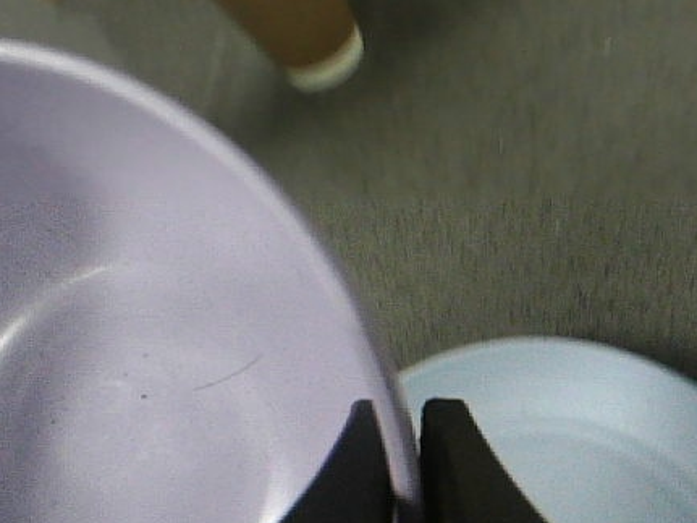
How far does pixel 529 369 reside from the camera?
311 millimetres

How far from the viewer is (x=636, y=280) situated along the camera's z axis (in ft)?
1.109

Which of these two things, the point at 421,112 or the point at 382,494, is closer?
the point at 382,494

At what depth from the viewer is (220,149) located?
0.395ft

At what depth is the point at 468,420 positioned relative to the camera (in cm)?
10.8

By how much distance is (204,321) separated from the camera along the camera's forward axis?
15.7 cm

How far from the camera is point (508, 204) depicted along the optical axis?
0.389 meters

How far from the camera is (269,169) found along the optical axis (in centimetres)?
48.6

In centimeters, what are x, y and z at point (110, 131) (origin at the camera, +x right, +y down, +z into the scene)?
(-3.9, -2.2, 13.7)

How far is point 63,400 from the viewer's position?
164 millimetres

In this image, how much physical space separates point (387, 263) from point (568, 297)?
97 mm

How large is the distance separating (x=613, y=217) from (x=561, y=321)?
0.190ft

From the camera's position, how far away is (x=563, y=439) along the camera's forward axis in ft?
0.981

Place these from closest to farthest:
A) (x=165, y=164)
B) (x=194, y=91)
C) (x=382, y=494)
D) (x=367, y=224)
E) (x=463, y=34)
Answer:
(x=382, y=494) → (x=165, y=164) → (x=367, y=224) → (x=463, y=34) → (x=194, y=91)

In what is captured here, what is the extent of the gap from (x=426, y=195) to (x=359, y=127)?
0.071m

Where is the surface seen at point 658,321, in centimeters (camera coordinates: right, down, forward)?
(12.8, 2.5, 32.3)

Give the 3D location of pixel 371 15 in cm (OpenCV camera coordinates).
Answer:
(1.5, -15.5, 50.6)

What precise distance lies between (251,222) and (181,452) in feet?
0.162

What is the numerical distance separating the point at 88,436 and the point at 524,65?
1.098ft

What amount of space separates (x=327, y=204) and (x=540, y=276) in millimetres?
134

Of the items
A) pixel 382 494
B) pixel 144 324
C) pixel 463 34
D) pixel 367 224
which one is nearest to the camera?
pixel 382 494

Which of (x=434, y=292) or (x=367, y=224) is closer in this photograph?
(x=434, y=292)

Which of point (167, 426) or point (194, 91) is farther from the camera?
point (194, 91)
